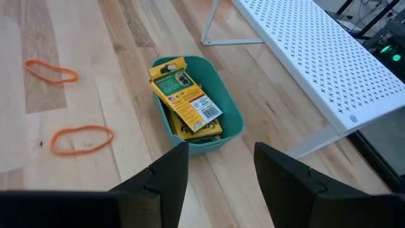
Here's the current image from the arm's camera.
For this frame, decide whether the end effector is aligned with the teal plastic bin at (231, 114) to within 3 centimeters. Yes or no?
no
